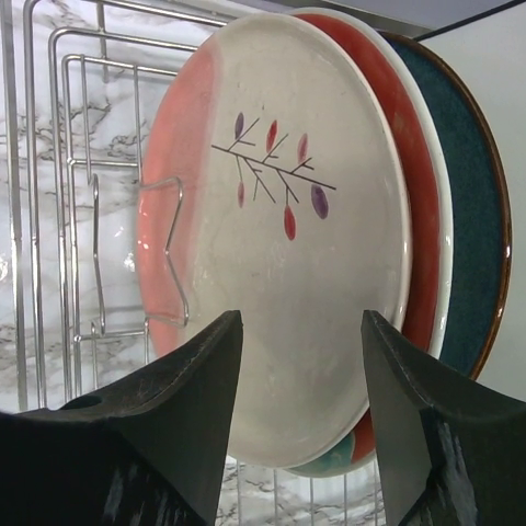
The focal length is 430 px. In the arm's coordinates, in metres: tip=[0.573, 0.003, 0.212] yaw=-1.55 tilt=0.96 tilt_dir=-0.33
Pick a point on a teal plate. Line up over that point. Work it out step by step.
Teal plate: at (475, 169)
Where the gripper would land: (258, 310)
Error right in the picture ≈ 0.063 m
Error up in the picture ≈ 0.055 m
Picture right, in the arm's axes = (cos(yaw), sin(yaw)) = (cos(-1.55), sin(-1.55)) = (0.021, -1.000)
Picture up, in the arm's axes = (-sin(yaw), cos(yaw)) = (1.000, 0.021)
Move = error right × picture right + error up × picture up = 0.063 × (0.021, -1.000) + 0.055 × (1.000, 0.021) = (0.056, -0.062) m
New position = tip + move = (0.573, 0.003) + (0.056, -0.062) = (0.629, -0.059) m
Length of the move = √(0.056² + (-0.062)²) = 0.084 m
Lined up before moving (within 0.02 m)? 0.084 ≥ 0.02, so no
